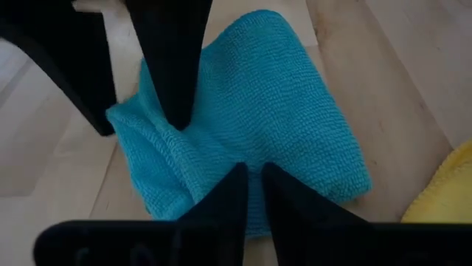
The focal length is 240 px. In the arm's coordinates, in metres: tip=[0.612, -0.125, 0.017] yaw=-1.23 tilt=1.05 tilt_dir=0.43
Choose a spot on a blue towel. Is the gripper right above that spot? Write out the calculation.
Blue towel: pixel (251, 117)
Going straight down, the gripper lands at: (261, 185)
Gap right in the picture ≈ -0.002 m
Gap up in the picture ≈ 0.028 m
Picture right, in the arm's axes = (cos(yaw), sin(yaw)) = (cos(-1.23), sin(-1.23)) = (0.334, -0.942)
Picture up, in the arm's axes = (-sin(yaw), cos(yaw)) = (0.942, 0.334)
Move = gap right · picture right + gap up · picture up = -0.002 · (0.334, -0.942) + 0.028 · (0.942, 0.334) = (0.026, 0.011) m
New position = tip + move = (0.612, -0.125) + (0.026, 0.011) = (0.638, -0.114) m
Length of the move = √(0.026² + 0.011²) = 0.028 m
Lined up (within 0.02 m)? 0.028 ≥ 0.02, so no
